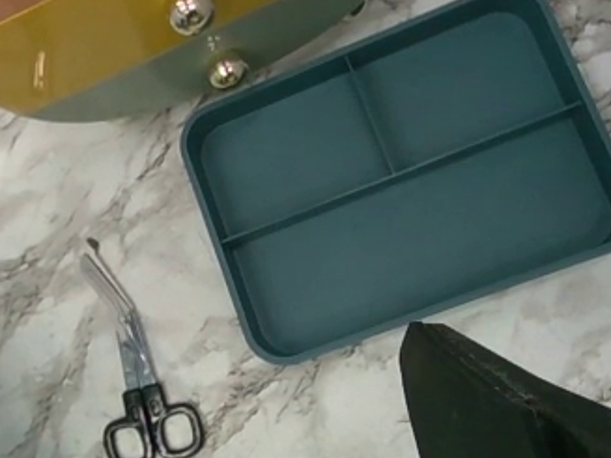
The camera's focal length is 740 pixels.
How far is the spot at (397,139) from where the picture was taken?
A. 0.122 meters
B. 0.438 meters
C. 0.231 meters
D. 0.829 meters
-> B. 0.438 meters
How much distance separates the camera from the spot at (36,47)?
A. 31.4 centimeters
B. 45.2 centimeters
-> A. 31.4 centimeters
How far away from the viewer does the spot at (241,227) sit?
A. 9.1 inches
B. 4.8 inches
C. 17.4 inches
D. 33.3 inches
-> C. 17.4 inches
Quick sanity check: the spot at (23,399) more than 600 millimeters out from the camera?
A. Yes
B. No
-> B. No
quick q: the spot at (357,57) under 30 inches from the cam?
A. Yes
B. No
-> A. Yes
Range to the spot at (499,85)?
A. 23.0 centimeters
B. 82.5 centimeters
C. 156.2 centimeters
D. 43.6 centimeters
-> D. 43.6 centimeters
